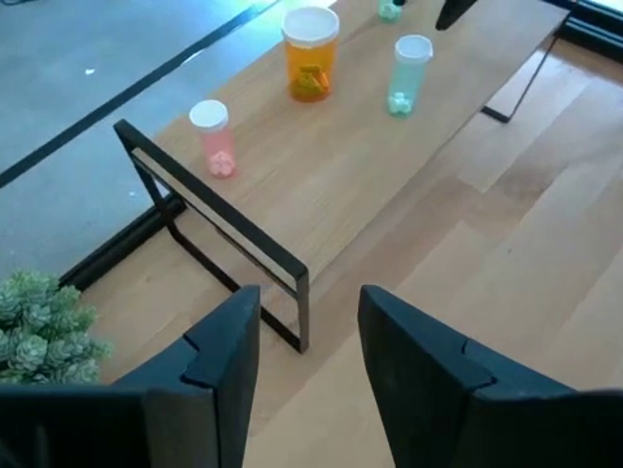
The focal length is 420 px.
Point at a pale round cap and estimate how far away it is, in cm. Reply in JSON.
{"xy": [312, 21], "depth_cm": 32.8}
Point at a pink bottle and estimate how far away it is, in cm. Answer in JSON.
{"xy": [208, 112], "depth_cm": 29.2}
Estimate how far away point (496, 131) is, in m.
0.532
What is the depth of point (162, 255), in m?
0.477
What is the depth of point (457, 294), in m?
0.430
